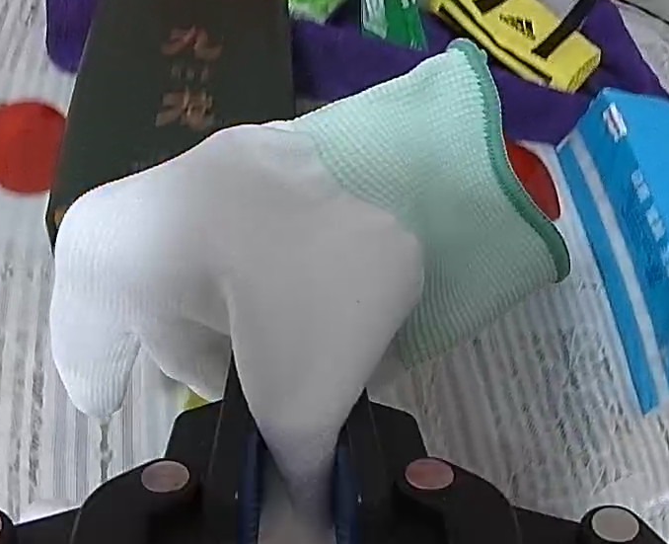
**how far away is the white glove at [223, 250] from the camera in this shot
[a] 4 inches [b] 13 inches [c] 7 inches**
[a]

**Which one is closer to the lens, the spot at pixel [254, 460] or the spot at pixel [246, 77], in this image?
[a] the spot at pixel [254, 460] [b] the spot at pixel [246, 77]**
[a]

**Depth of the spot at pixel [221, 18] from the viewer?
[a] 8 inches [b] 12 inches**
[a]

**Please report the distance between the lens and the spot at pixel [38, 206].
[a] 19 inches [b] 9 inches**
[b]

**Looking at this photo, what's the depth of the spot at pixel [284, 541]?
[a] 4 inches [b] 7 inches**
[a]

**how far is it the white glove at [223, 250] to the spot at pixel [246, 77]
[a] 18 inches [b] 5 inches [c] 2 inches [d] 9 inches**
[b]

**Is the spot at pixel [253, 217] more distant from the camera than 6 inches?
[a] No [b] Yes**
[a]

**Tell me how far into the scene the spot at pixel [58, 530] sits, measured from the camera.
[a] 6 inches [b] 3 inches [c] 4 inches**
[b]

